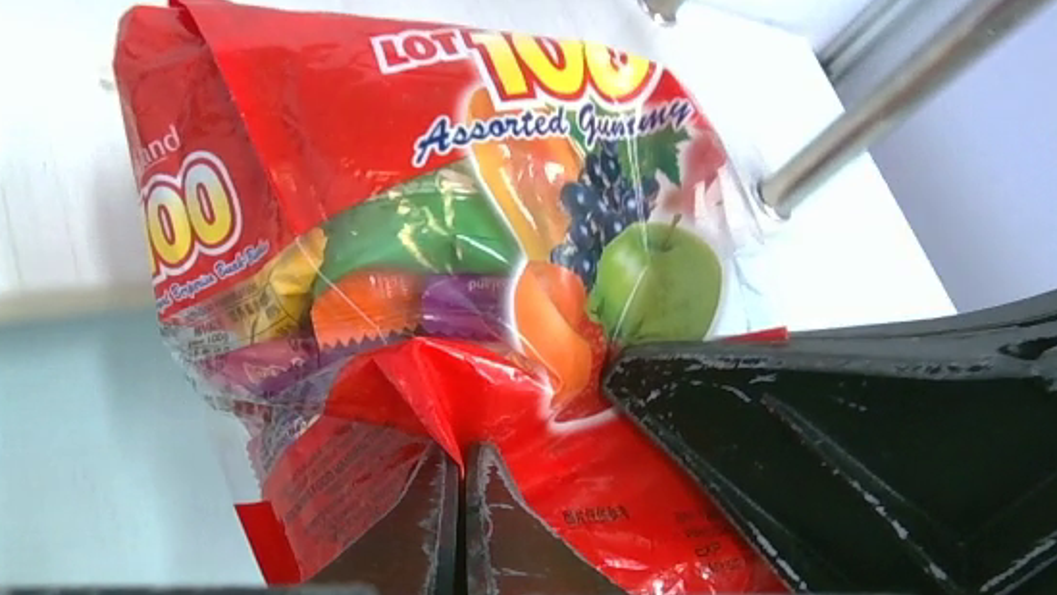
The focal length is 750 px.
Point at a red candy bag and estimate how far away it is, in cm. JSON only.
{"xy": [414, 222], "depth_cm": 14.5}
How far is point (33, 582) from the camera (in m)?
0.249
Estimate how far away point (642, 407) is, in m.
0.166
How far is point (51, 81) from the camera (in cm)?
26.8
